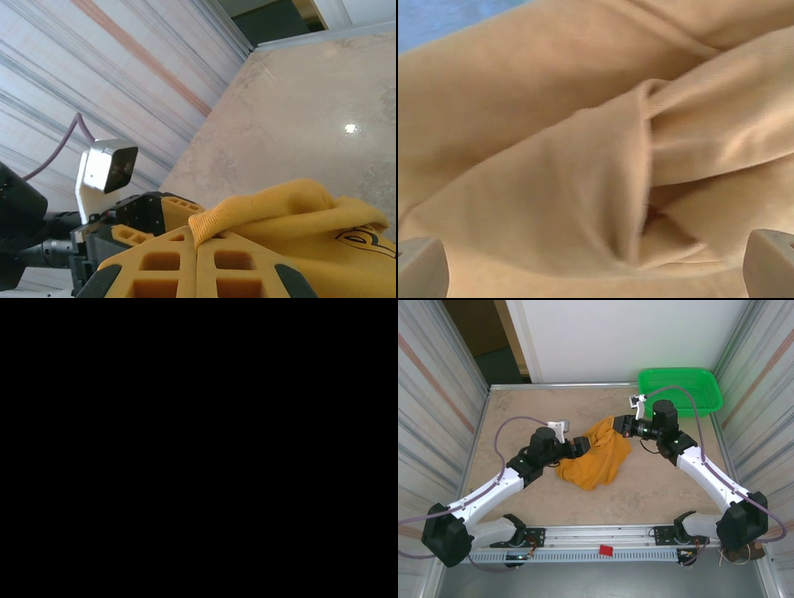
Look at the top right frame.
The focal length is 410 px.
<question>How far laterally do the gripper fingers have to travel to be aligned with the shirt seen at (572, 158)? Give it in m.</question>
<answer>It comes to 0.006 m left.</answer>
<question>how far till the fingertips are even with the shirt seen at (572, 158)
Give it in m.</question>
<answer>I'd say 0.042 m.</answer>
